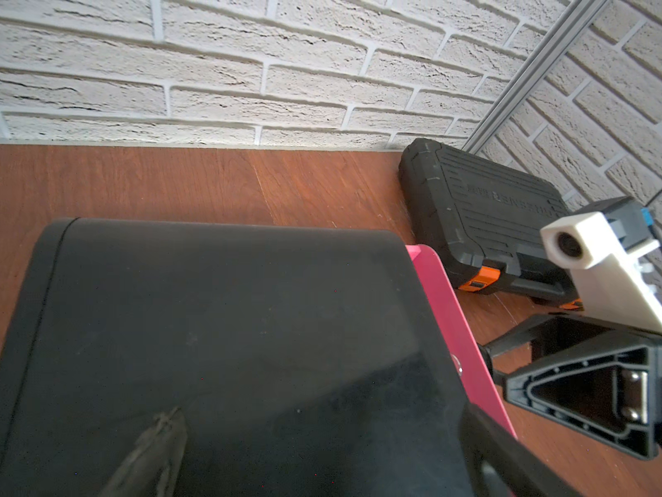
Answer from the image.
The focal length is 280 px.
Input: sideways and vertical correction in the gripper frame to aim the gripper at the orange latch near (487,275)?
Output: 9.2 in to the right and 4.5 in down
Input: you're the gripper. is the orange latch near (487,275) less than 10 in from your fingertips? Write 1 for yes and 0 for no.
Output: 0
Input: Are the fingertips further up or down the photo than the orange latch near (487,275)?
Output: down
